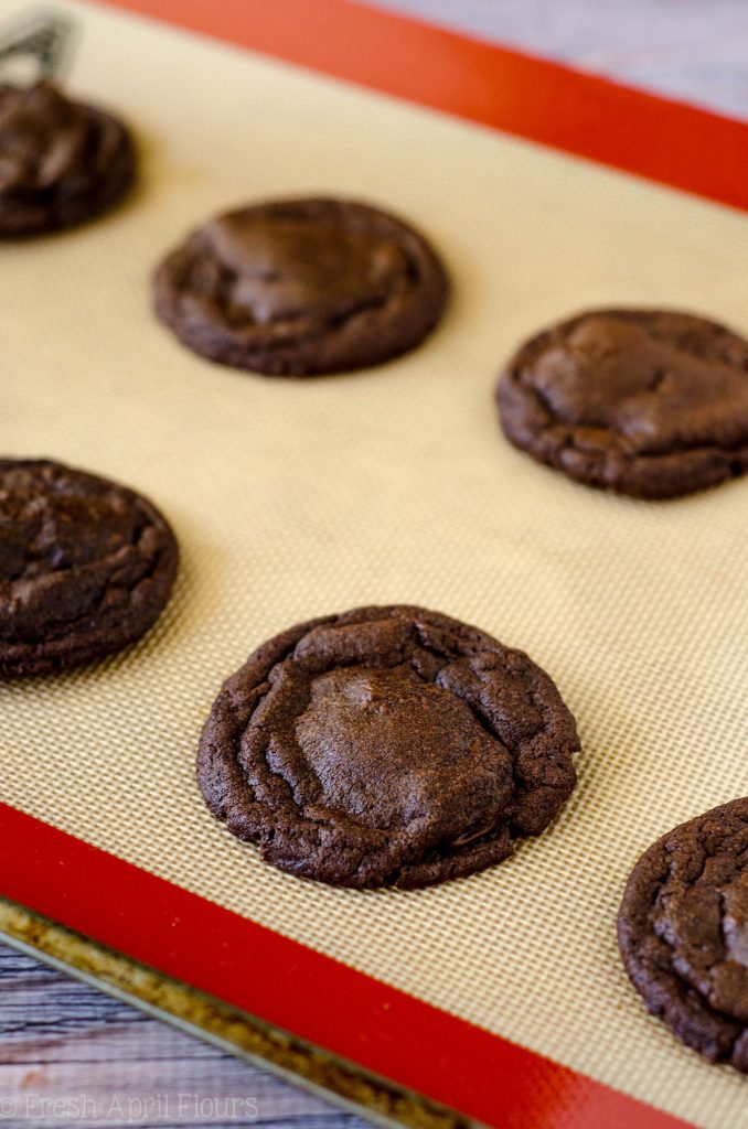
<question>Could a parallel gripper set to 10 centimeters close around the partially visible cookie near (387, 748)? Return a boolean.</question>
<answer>true</answer>
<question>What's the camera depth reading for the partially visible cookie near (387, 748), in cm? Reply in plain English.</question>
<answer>The distance between the lens and the partially visible cookie near (387, 748) is 41 centimeters.</answer>
